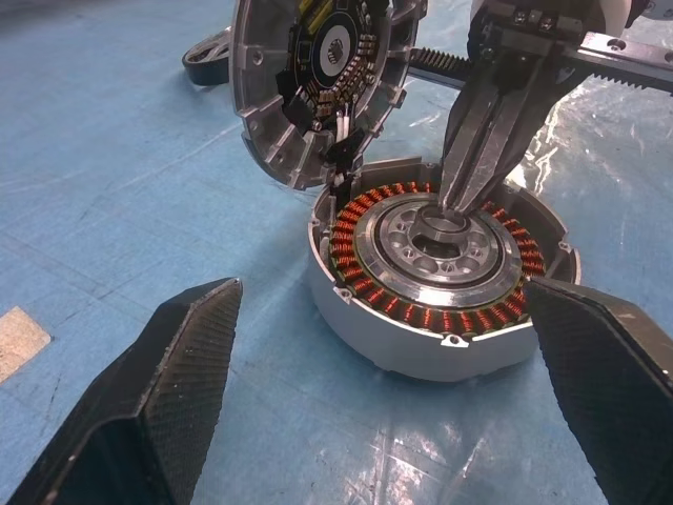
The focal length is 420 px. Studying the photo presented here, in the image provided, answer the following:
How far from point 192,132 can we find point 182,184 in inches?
2.17

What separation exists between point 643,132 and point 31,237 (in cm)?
36.4

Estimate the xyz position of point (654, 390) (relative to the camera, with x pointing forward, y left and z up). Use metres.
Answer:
(0.061, -0.046, -0.020)

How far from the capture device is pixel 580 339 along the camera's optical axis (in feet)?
0.25

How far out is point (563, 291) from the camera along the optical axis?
3.33 inches

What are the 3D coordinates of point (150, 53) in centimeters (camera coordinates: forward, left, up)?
(34.2, 15.6, 16.8)

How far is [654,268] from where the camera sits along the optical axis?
7.45 inches

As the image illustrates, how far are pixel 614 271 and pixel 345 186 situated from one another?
129 millimetres

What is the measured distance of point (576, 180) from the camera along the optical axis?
236 millimetres

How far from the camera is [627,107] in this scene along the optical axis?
0.30 meters

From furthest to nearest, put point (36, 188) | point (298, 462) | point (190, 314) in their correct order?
point (36, 188) → point (298, 462) → point (190, 314)

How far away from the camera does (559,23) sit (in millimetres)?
145

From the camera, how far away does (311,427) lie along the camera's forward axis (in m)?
0.13

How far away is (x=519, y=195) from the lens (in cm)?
16.0

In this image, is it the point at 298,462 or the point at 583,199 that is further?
the point at 583,199

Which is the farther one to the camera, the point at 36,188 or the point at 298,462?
the point at 36,188

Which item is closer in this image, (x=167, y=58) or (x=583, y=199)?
(x=583, y=199)

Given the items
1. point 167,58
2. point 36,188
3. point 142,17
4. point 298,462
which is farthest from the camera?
point 142,17

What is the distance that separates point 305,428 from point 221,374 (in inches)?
1.99

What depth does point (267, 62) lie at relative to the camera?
0.351 ft

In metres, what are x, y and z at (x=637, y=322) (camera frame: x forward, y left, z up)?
(0.069, -0.050, -0.011)

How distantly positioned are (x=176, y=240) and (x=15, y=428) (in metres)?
0.09

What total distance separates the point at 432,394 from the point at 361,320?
4.2 cm
